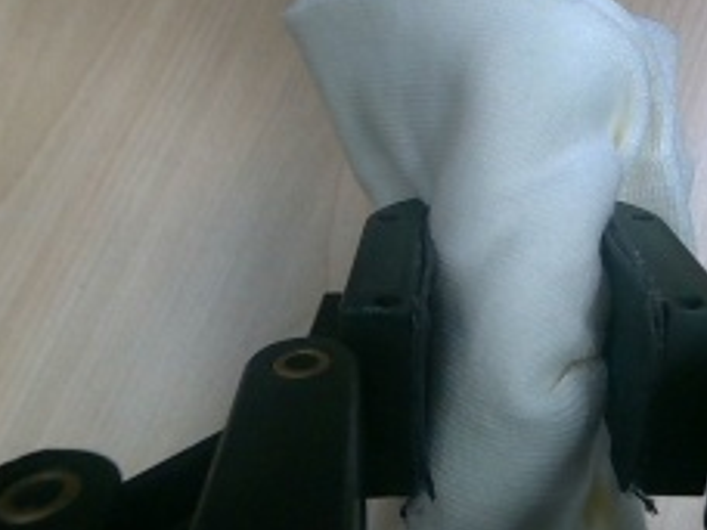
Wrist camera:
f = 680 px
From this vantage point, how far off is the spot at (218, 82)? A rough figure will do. Around 9 inches.
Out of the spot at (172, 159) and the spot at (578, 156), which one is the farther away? The more distant is the spot at (172, 159).
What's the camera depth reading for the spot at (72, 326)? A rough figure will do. Close to 9 inches.
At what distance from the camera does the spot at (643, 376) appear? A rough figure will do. Looks like 3 inches.
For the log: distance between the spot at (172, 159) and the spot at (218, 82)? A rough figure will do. About 1 inch apart.
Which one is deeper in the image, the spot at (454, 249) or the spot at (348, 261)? The spot at (348, 261), I'd say.
